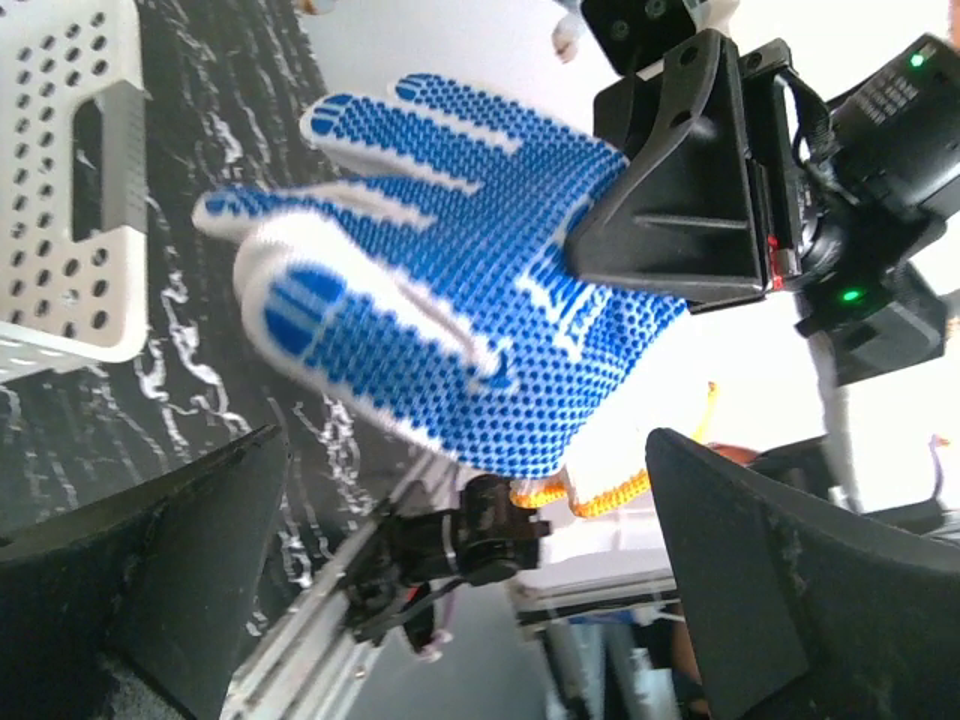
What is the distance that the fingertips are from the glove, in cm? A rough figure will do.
~4cm.
